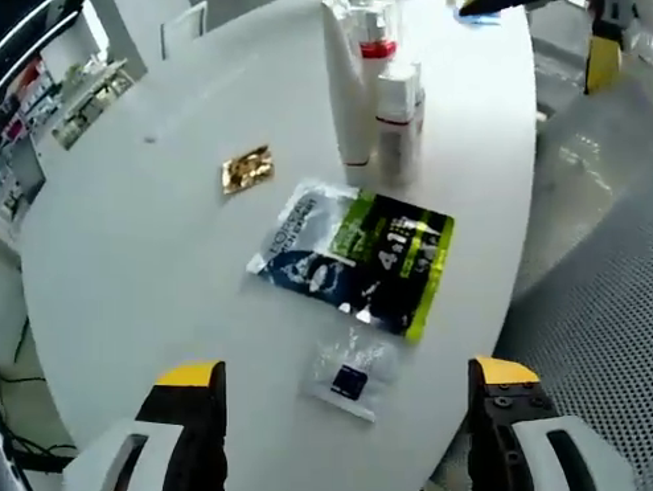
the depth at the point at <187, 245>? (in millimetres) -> The depth is 279 mm.
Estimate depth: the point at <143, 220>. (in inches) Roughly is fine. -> Around 12 in.
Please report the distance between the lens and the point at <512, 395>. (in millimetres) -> That's 70 mm.
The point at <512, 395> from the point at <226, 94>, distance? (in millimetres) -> I get 553 mm.
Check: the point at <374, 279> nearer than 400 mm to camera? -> yes
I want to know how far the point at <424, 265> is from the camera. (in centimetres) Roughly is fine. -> It's 22 cm away.
